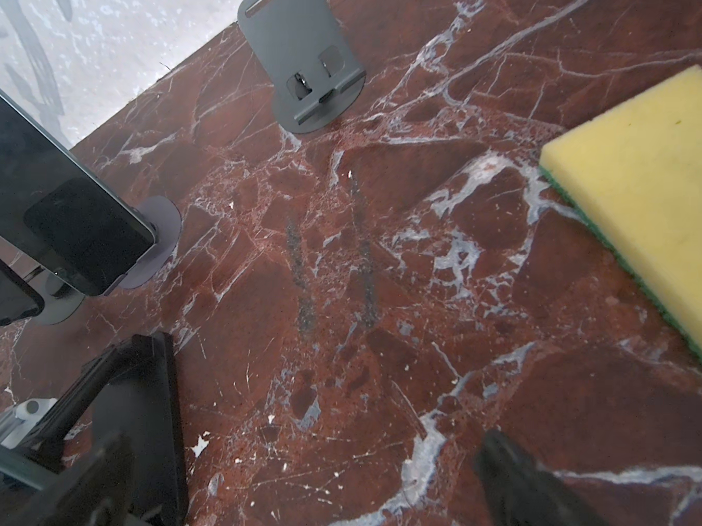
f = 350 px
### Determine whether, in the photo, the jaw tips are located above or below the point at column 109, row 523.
Above

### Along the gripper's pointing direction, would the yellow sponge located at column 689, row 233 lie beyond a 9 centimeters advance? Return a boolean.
False

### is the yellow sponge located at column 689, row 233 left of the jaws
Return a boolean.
False

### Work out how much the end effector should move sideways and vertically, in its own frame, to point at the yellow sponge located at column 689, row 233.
Right 16.0 centimeters; up 2.8 centimeters

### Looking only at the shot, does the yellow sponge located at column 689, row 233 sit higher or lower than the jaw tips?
Higher

